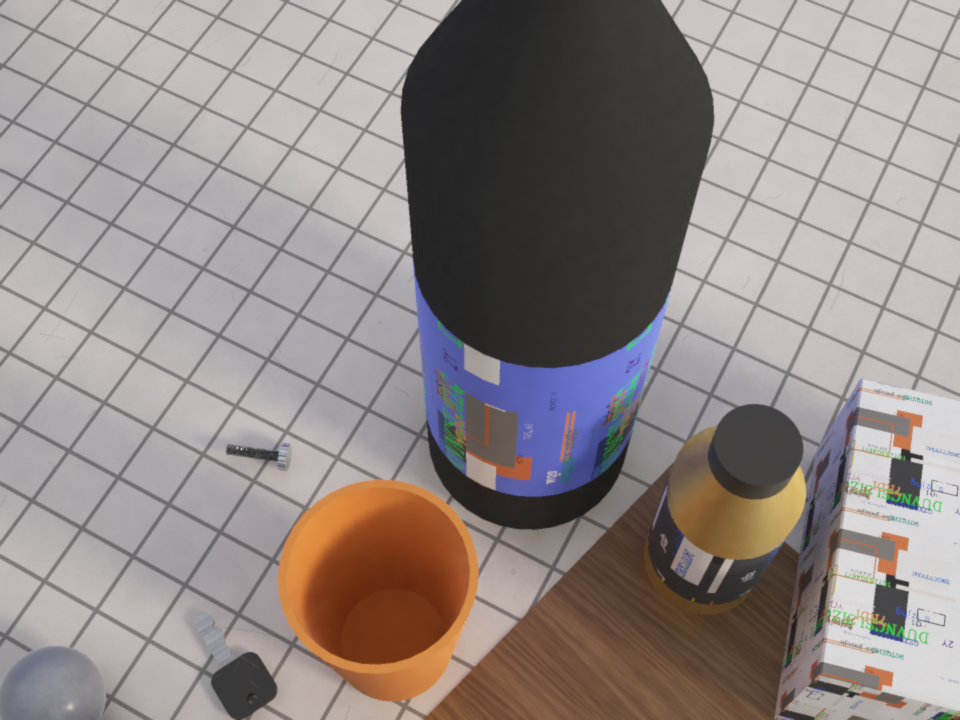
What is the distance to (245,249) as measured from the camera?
609 mm

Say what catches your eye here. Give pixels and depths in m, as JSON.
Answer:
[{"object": "bottle", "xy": [726, 510], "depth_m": 0.444}, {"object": "key", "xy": [236, 673], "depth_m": 0.515}]

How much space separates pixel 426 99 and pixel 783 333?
0.972 feet

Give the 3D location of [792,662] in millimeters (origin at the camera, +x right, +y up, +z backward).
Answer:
(122, -118, -499)

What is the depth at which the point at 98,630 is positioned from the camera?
1.727 feet

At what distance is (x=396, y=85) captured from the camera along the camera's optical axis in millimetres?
654

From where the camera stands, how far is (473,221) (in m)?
0.344

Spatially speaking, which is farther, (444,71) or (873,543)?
(873,543)

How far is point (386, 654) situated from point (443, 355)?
0.488ft

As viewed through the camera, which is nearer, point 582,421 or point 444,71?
point 444,71

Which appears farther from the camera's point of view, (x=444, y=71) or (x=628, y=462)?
(x=628, y=462)

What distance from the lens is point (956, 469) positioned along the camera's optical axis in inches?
18.77

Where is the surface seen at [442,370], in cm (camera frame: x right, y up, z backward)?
(-1.3, -0.4, -44.7)

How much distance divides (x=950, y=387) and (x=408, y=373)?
0.803 feet

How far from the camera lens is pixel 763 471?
427 mm

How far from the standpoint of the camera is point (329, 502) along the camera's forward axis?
0.453 meters

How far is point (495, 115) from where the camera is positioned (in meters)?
0.324

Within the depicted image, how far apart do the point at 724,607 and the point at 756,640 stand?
0.019m
